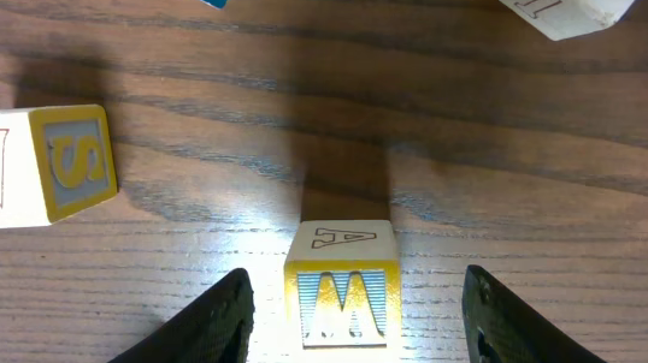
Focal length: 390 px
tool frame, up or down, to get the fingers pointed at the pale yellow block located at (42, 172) up
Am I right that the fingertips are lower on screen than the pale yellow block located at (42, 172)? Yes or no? yes
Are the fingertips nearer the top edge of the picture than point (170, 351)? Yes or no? yes
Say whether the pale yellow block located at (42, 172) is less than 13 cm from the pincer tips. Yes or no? yes
